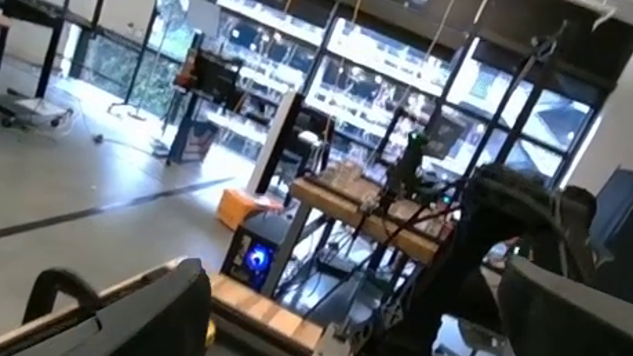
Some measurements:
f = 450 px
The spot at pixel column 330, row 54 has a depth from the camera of 4.91 m.
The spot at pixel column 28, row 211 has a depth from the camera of 2.67 m.
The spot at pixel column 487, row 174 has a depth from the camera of 0.51 m.
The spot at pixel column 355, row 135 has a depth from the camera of 4.79 m.
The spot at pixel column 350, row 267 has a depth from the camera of 3.17 m.
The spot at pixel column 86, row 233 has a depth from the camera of 2.68 m.
